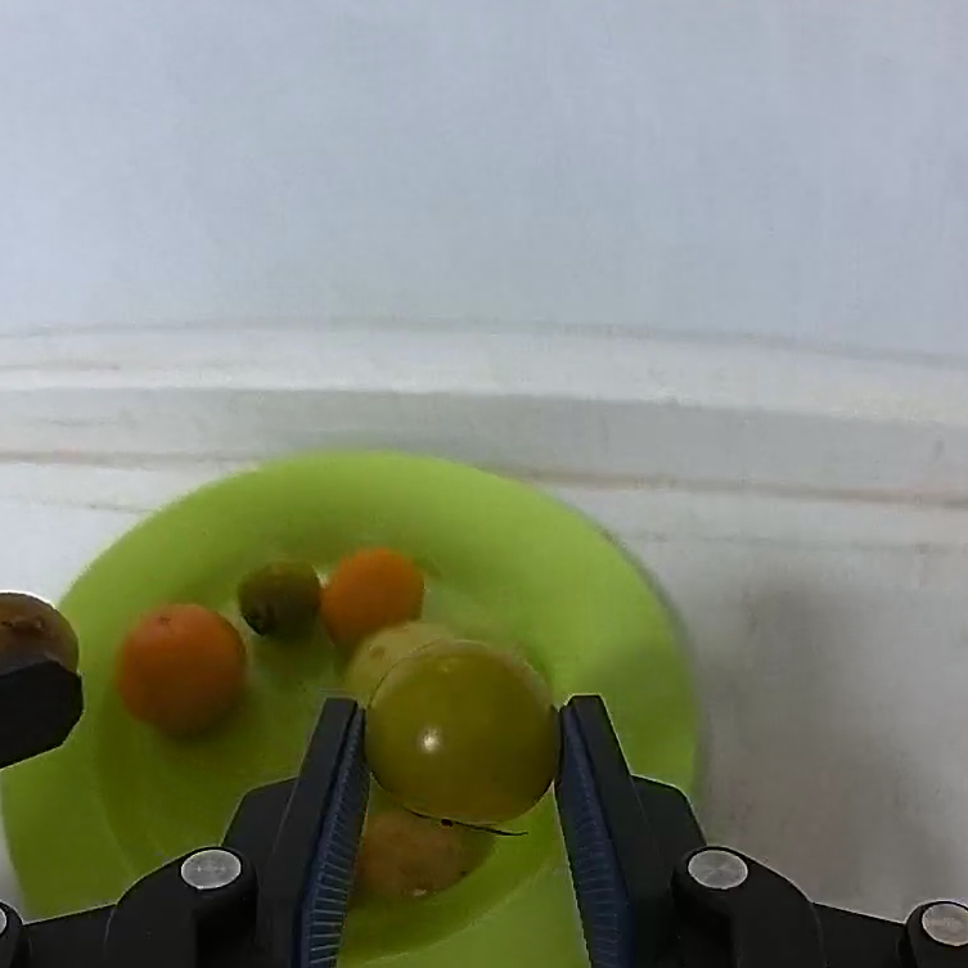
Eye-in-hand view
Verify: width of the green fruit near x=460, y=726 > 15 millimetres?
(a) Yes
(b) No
a

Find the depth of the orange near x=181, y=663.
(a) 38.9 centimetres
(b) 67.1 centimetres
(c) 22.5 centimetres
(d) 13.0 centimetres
c

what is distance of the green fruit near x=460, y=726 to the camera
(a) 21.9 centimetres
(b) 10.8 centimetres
b

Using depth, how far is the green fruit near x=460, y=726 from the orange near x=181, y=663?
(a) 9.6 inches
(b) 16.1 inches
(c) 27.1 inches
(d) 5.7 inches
d

